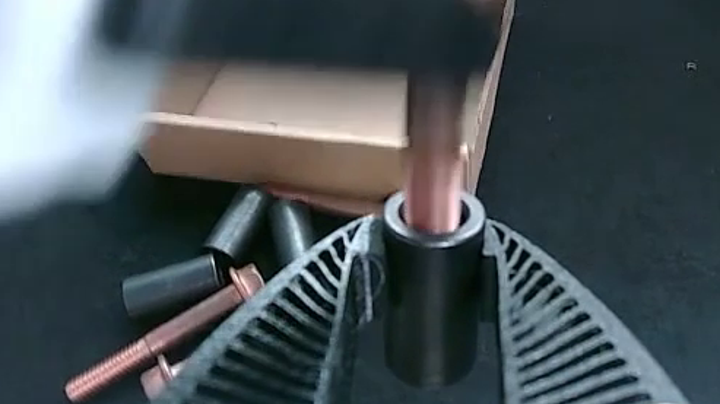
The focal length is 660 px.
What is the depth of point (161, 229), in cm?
30.8
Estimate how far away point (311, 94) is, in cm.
36.6
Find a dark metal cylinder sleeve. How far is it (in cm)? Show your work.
Location: (433, 270)
Endpoints: (387, 290), (481, 290)
Span in pixels = 481 - 387 = 94 px
True span ~ 1.7 cm
Distance = focal length * true span / span in pixels = 660 * 1.7 / 94 = 11.9 cm
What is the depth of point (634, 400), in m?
0.085
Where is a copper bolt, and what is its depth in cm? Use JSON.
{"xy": [82, 387], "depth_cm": 24.8}
